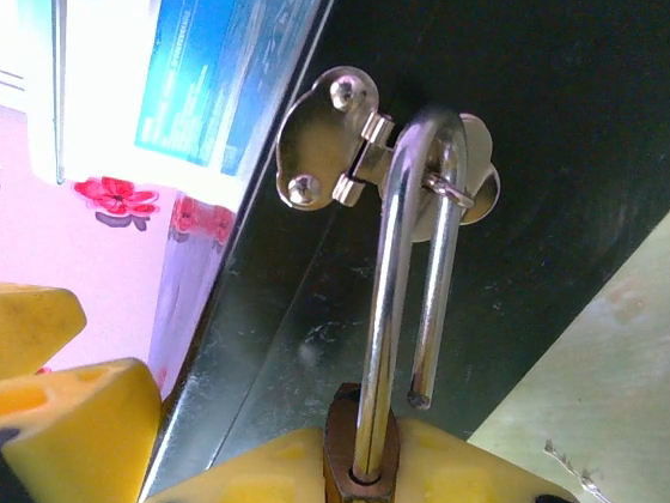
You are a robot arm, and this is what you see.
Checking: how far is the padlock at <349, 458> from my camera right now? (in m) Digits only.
0.074
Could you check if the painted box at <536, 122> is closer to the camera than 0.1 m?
yep
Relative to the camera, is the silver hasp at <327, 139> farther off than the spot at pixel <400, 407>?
nope
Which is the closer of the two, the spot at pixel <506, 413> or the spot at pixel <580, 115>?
spot at pixel <580, 115>
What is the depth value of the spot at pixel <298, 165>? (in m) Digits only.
0.074
